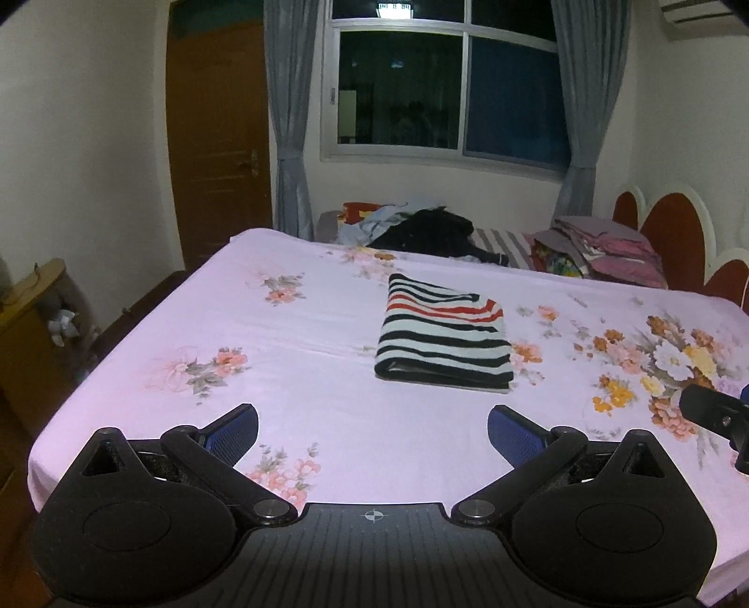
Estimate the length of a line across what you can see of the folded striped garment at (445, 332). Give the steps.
Physical size ≈ 21.8 cm
Endpoints: (382, 326), (507, 339)
Size in pixels = √((507 − 382)² + (339 − 326)²) = 126 px
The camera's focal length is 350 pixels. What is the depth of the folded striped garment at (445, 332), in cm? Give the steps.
Distance = focal length × physical size ÷ size in pixels = 350 × 21.8 ÷ 126 = 60.6 cm
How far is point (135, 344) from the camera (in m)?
0.52
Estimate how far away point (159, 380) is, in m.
0.47
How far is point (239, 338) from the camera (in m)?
0.57
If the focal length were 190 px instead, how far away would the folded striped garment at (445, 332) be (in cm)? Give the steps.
Distance = focal length × physical size ÷ size in pixels = 190 × 21.8 ÷ 126 = 32.9 cm
